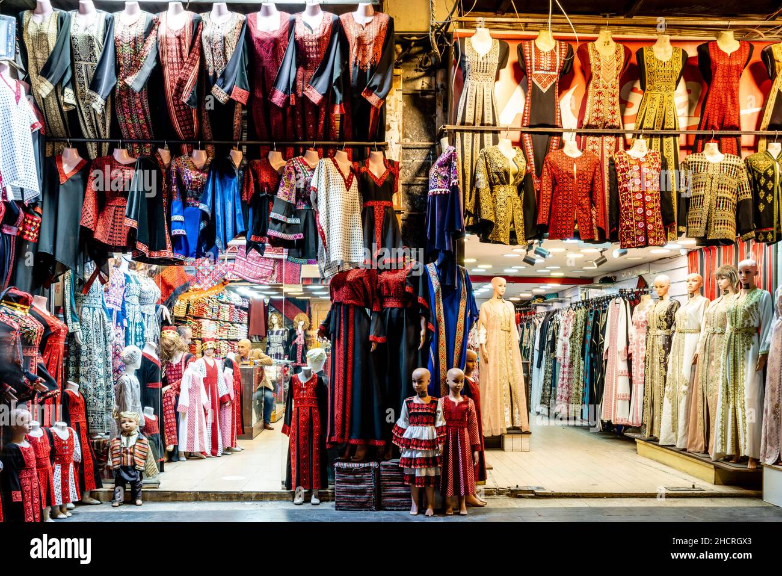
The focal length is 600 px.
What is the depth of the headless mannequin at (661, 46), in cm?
468.4
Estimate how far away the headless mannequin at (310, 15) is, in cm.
427.0
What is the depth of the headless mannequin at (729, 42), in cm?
470.3
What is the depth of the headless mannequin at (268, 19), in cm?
428.5
